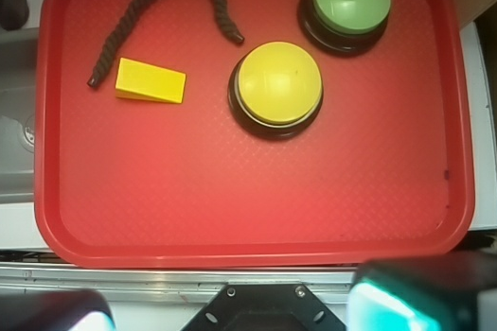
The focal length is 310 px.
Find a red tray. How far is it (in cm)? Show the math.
Position in the image: (234, 223)
Endpoints: (36, 117), (469, 117)
Span in the image = 469 − 36 = 433 px
Real span ≈ 40.7 cm
Distance = focal length × real span / span in the image = 310 × 40.7 / 433 = 29.1 cm
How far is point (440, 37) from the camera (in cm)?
29.5
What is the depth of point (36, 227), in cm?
29.6
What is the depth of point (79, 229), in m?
0.288
